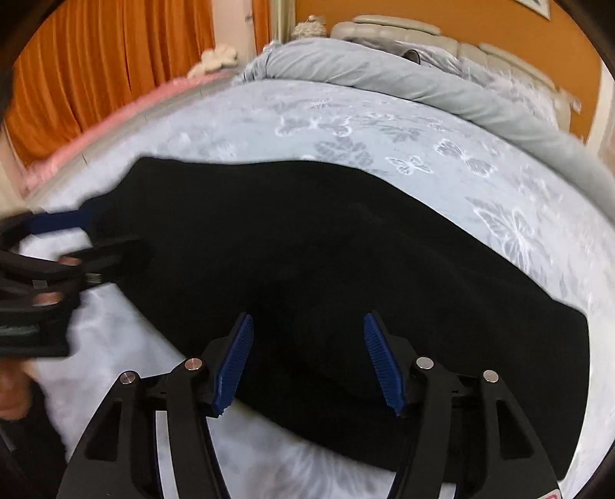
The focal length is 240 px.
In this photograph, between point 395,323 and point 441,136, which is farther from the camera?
point 441,136

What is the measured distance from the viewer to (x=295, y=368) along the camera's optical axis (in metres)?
0.13

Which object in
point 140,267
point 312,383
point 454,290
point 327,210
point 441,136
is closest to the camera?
point 140,267

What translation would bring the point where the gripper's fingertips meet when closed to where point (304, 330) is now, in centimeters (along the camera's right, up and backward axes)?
(-0.4, -0.9, -1.6)

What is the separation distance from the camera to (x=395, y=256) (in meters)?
0.17

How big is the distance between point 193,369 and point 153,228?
0.20 meters

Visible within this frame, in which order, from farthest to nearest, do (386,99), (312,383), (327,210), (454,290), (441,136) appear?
1. (386,99)
2. (441,136)
3. (327,210)
4. (454,290)
5. (312,383)

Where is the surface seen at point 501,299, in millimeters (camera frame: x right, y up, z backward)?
(162, -35, -149)

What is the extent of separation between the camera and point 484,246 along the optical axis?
0.616 ft

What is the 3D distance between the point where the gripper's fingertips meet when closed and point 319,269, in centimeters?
5.0

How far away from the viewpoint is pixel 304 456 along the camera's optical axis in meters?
0.10

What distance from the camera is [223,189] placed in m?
0.23

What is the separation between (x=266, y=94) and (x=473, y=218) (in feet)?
2.22

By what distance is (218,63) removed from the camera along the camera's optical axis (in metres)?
1.41

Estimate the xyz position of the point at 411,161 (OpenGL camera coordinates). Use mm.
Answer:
(151, 143, -309)

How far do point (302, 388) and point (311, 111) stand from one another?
0.53 meters

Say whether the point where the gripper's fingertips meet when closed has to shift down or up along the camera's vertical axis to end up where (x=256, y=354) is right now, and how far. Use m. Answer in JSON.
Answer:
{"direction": "down", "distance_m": 0.025}

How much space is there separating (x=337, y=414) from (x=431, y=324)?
3.33 inches

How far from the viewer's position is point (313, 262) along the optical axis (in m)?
0.17

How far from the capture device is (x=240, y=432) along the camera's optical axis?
114 millimetres

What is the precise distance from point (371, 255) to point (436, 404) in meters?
0.13

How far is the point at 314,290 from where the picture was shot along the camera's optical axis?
161 mm

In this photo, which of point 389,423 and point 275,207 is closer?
point 389,423

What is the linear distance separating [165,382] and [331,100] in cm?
67.0

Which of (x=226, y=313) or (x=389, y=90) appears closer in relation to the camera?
(x=226, y=313)

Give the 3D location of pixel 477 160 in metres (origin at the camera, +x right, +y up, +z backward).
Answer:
(0.321, 0.186, -0.340)

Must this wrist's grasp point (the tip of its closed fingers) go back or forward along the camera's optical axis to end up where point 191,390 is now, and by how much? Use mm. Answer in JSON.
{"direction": "back", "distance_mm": 71}
